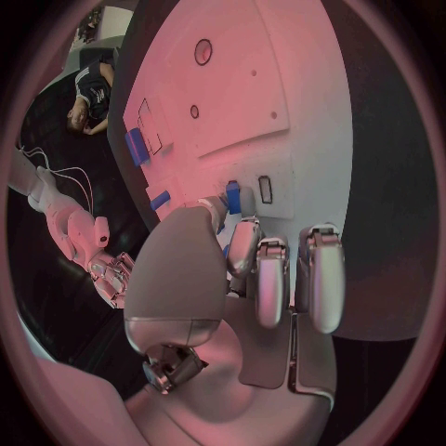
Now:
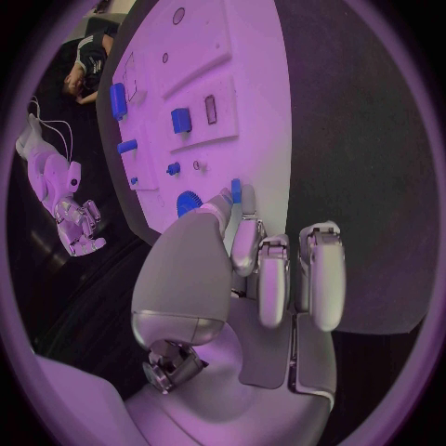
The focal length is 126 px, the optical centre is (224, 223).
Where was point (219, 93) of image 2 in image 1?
[277, 176]
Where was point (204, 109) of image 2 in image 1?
[258, 187]
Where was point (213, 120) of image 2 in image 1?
[268, 200]
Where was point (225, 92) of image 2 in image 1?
[283, 175]
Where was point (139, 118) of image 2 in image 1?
[168, 169]
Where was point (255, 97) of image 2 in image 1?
[315, 182]
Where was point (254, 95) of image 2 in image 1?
[313, 180]
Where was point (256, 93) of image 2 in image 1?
[316, 179]
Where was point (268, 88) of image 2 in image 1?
[329, 176]
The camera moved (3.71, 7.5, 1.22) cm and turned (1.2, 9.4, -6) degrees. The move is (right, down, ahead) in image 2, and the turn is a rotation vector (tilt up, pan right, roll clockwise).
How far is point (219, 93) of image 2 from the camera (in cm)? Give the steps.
In image 1: (277, 176)
Lens distortion: too large to triangulate
Estimated depth ≈ 10.0 cm
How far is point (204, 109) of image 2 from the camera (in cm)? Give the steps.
In image 1: (258, 187)
Lens distortion: too large to triangulate
Estimated depth ≈ 11.4 cm
